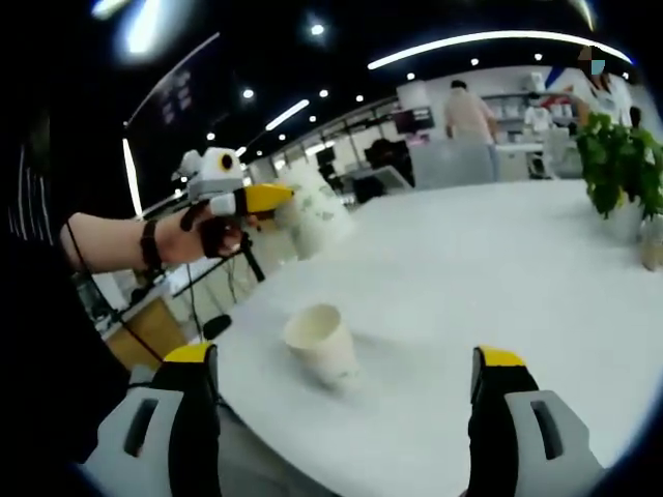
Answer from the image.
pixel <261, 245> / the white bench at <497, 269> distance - 4.560 meters
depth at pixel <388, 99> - 4.499 meters
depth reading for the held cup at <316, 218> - 0.199 meters
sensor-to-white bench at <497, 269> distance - 0.356 meters
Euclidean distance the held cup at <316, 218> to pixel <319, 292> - 0.351 meters
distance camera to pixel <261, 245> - 4.440 meters
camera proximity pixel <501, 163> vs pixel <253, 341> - Pixel <253, 341>
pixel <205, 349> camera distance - 0.086 meters
